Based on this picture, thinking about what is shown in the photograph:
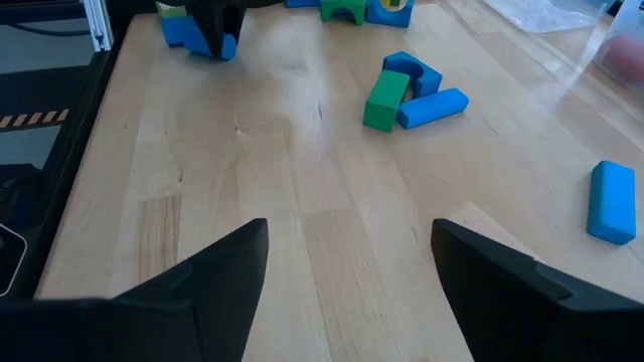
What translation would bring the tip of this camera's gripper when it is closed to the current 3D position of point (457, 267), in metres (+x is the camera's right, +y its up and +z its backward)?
(0.028, -0.006, 0.017)

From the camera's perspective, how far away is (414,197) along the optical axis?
0.893 feet

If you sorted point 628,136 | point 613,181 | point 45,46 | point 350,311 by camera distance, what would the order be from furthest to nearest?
point 45,46 > point 628,136 > point 613,181 > point 350,311

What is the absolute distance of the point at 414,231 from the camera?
9.87 inches

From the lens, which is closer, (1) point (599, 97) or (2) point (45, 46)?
(1) point (599, 97)

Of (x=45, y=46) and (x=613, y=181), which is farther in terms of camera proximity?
(x=45, y=46)

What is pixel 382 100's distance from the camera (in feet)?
1.017

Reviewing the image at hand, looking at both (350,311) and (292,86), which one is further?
(292,86)

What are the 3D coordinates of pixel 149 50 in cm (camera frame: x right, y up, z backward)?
(-22.7, 17.1, -42.7)

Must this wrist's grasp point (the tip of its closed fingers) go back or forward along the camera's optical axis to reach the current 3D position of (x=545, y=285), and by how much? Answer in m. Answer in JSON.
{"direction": "back", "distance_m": 0.045}

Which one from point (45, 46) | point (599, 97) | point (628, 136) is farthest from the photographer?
point (45, 46)

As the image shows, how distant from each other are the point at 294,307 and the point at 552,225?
0.688 ft

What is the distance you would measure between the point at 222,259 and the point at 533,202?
0.279m

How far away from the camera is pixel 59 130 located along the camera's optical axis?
322 mm

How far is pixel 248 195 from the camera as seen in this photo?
272mm

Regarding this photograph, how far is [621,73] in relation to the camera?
37.9 cm

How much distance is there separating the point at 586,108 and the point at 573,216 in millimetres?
162

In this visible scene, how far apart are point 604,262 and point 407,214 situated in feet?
0.470

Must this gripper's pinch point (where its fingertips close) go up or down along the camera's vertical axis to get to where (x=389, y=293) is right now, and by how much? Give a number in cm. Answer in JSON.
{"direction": "down", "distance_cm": 5.8}

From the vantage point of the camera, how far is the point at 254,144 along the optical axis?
31.3 cm

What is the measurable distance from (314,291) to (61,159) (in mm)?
262

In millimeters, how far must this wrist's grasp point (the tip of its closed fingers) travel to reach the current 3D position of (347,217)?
150

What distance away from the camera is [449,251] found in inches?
3.78

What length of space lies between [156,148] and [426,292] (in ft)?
0.874

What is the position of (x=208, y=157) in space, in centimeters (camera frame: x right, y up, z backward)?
(-10.4, 2.1, -30.1)

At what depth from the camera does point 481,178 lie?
0.937 ft

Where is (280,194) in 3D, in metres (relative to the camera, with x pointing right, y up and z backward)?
(-0.035, -0.012, -0.273)
